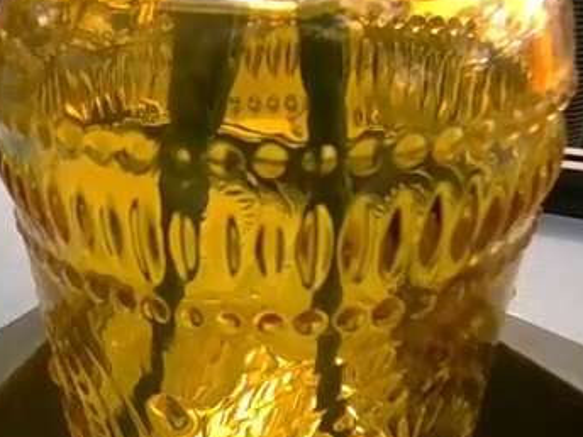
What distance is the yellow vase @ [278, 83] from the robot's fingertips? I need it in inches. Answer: The yellow vase @ [278, 83] is located 2.5 in from the end effector's fingertips.
